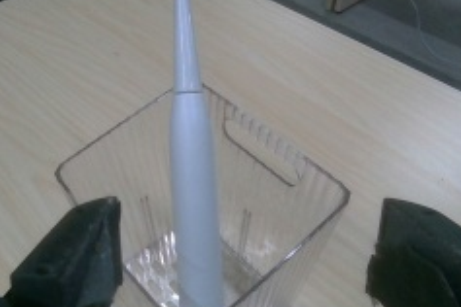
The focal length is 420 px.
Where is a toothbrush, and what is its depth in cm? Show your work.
Pixel: (193, 175)
Edges: (171, 146), (213, 144)
Size in pixels = sqrt((213 - 171)^2 + (146 - 144)^2) = 42 px
Physical size: about 2.2 cm
Distance from the camera = focal length * physical size / size in pixels = 420 * 2.2 / 42 = 22.0 cm
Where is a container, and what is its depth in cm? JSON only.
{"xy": [284, 216], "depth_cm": 22.8}
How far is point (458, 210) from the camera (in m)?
0.32
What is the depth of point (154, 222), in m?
0.28
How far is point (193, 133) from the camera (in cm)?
21.5
